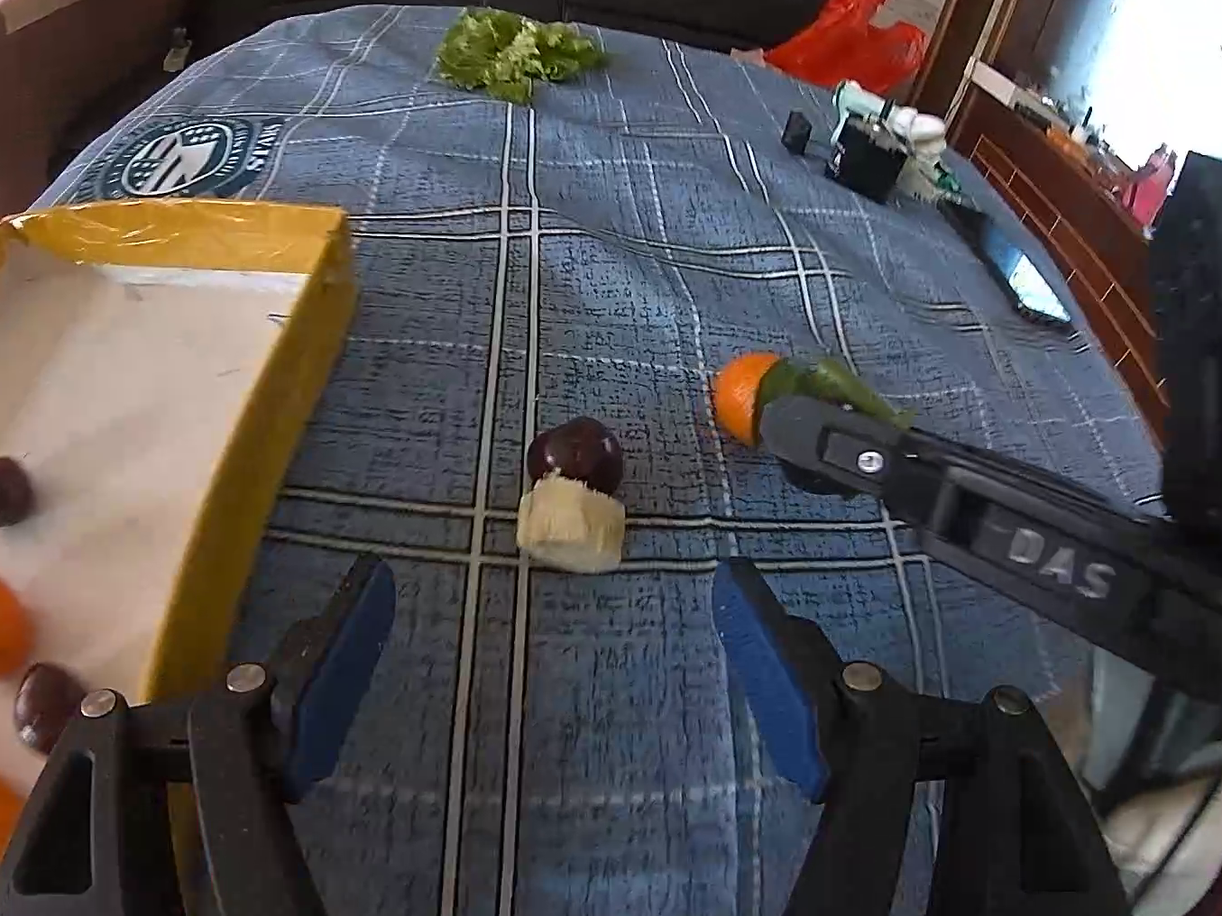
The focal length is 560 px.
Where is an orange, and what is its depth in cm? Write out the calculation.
Pixel: (735, 390)
Endpoints: (729, 433), (752, 352)
Size in pixels = sqrt((752 - 729)^2 + (433 - 352)^2) = 84 px
Actual size ≈ 2.9 cm
Depth = focal length * actual size / size in pixels = 560 * 2.9 / 84 = 19.3 cm
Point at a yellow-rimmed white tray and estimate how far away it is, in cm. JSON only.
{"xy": [149, 353], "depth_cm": 18.2}
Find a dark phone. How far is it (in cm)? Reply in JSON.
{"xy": [1015, 272], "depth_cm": 32.4}
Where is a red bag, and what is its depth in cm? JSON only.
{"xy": [840, 49], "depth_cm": 83.7}
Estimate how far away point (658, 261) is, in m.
0.254
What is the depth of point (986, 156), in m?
0.910
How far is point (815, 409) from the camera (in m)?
0.133
